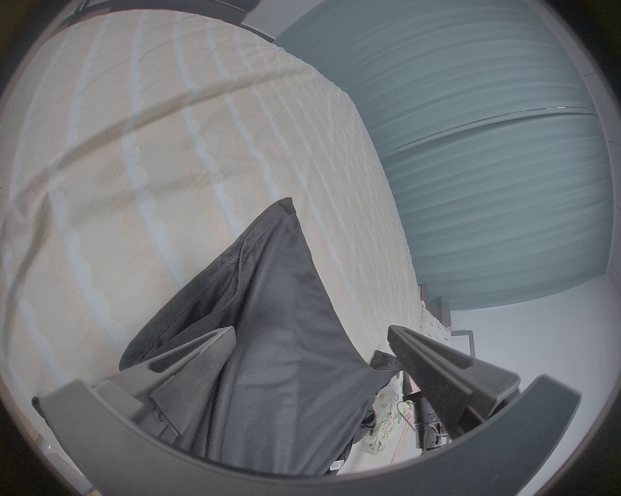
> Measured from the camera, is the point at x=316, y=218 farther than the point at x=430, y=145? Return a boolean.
False
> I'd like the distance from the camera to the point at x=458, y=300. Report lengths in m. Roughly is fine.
1.32
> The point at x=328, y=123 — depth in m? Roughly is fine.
0.44
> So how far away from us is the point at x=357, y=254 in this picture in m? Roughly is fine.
0.40
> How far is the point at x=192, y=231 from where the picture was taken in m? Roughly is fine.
0.14
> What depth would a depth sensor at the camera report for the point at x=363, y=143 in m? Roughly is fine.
0.69
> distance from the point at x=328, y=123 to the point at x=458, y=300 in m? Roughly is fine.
1.94
